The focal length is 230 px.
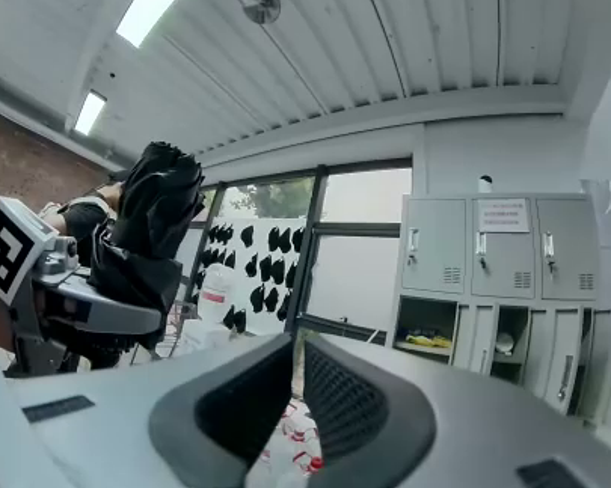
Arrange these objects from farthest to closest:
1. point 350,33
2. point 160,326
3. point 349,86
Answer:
point 349,86
point 350,33
point 160,326

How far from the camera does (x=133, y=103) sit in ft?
6.807

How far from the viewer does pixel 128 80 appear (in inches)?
67.12

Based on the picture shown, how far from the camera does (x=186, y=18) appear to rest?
109.9cm

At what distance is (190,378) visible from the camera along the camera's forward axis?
0.066m

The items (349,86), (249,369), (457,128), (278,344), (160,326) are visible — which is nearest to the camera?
(249,369)

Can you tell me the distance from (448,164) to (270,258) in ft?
6.101

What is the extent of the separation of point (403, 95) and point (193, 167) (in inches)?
79.09

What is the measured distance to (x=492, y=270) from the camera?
0.789m

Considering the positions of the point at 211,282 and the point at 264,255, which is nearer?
the point at 211,282

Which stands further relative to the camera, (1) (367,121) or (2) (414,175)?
(1) (367,121)

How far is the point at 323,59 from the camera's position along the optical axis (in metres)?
1.406

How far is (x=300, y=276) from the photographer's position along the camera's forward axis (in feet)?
6.780

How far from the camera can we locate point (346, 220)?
82.76 inches

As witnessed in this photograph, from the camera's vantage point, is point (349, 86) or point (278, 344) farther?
point (349, 86)

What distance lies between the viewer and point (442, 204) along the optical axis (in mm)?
960

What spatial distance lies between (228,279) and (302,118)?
67.86 inches

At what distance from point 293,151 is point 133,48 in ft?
6.239

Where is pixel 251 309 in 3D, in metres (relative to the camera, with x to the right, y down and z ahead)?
(-0.576, 0.710, 2.388)

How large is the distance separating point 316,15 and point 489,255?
5.604 ft

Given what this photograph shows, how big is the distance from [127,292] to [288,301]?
204.2cm

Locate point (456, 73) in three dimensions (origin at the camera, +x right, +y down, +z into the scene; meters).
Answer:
(1.139, -1.229, 1.236)

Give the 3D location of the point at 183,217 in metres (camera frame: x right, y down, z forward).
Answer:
(-0.126, -0.025, 0.217)
